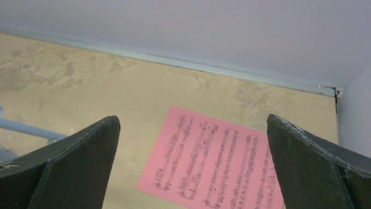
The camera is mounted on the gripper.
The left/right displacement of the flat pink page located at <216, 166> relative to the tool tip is 2 in right.
